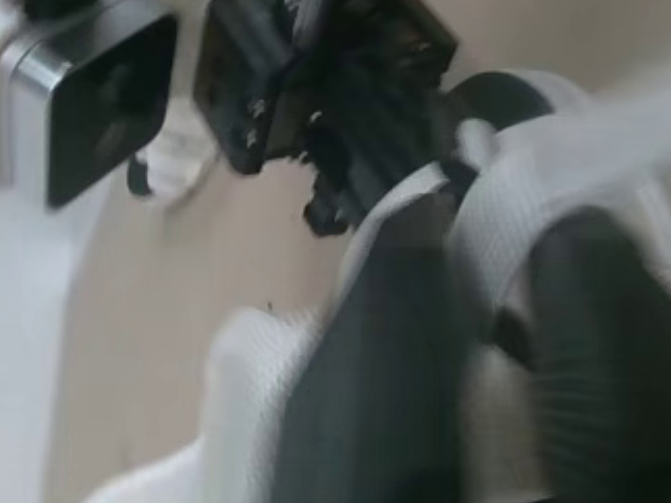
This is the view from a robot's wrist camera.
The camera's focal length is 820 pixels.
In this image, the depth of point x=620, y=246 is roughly 7.5 centimetres.
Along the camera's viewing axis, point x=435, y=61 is 19.1 centimetres out.
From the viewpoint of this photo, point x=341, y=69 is 19.1 centimetres away.
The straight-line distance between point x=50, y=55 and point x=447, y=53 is 8.7 centimetres.
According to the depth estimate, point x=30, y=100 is 16.8 centimetres from the camera.
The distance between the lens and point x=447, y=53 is 19.3 centimetres.
